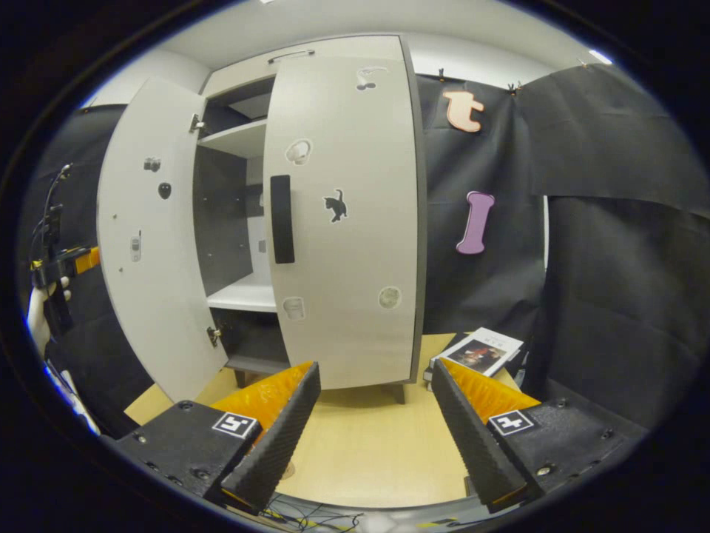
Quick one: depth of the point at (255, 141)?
about 49.5cm
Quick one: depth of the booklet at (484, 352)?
about 54.3cm
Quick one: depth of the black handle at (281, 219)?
about 35.5cm
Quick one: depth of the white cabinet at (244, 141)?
about 47.5cm
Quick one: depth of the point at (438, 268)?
about 94.1cm
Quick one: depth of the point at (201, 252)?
about 47.6cm
